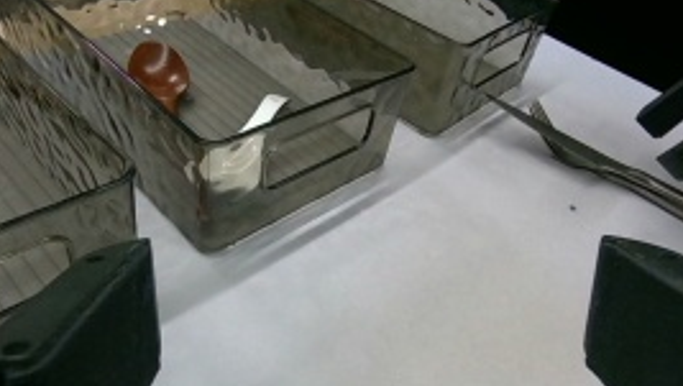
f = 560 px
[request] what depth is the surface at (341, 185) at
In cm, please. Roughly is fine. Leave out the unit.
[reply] 36
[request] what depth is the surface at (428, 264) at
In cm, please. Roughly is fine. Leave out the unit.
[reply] 32
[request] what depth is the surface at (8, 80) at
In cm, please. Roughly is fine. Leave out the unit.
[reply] 30
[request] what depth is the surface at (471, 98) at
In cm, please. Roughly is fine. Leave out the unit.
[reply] 44
